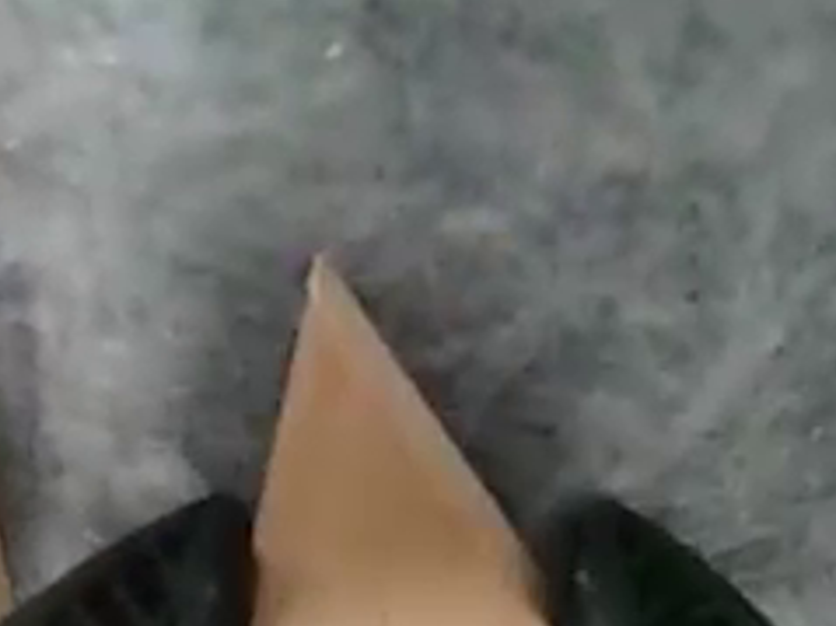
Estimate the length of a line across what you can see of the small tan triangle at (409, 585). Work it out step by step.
Actual span ≈ 2.1 cm
Edge pixels: (257, 550), (540, 615)
Span in pixels = √((540 - 257)² + (615 - 550)²) = 290 px
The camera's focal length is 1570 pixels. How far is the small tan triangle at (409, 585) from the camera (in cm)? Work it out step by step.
Distance = focal length · actual span / span in pixels = 1570 · 2.1 / 290 = 11.4 cm
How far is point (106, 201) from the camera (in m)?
0.11
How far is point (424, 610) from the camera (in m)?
0.12
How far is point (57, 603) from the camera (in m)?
0.11
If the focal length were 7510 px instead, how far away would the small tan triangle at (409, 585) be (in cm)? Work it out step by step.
Distance = focal length · actual span / span in pixels = 7510 · 2.1 / 290 = 54.4 cm
